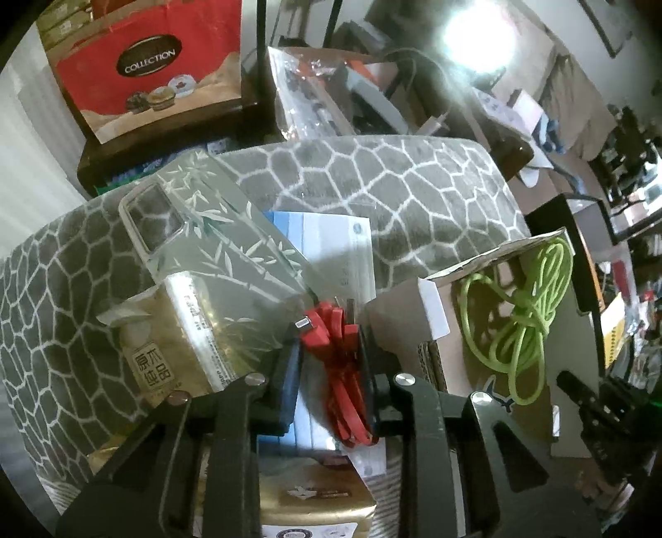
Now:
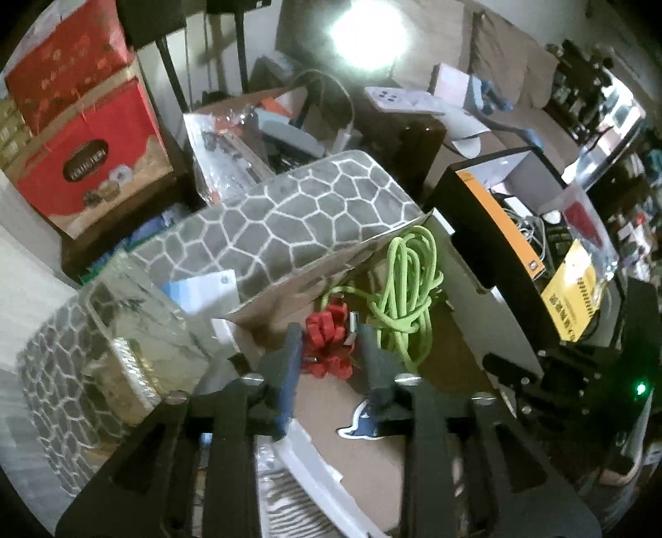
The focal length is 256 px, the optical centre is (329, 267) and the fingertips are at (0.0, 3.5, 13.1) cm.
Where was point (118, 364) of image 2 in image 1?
[172, 314]
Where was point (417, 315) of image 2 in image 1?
[550, 320]
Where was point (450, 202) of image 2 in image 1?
[553, 225]
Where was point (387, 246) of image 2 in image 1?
[538, 249]
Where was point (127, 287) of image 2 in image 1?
[202, 199]
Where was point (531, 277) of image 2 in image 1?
[599, 312]
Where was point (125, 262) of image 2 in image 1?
[203, 164]
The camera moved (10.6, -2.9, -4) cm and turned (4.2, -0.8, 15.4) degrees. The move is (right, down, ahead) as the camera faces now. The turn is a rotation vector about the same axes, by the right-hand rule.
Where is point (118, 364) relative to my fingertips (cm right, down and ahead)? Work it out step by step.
In image 1: (172, 314)
Lens distortion: too large to triangulate
Estimated depth ≈ 13.9 cm
Right of the camera ≈ -16.5 cm
Down from the camera ≈ 7.7 cm
Offset = (right, down, depth) − fingertips = (-16.5, 7.7, 13.9) − (0.0, 3.5, 13.1) = (-16.5, 4.2, 0.8) cm
Is that point where the fingertips would close? no
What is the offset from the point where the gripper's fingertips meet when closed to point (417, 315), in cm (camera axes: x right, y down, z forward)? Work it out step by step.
In image 1: (550, 320)
Lens distortion: too large to triangulate
Estimated depth ≈ 16.3 cm
Right of the camera ≈ 6.0 cm
Down from the camera ≈ 3.2 cm
Offset = (right, down, depth) − fingertips = (6.0, 3.2, 16.3) − (0.0, 3.5, 13.1) = (6.0, -0.3, 3.2) cm
Is that point where the fingertips would close? no
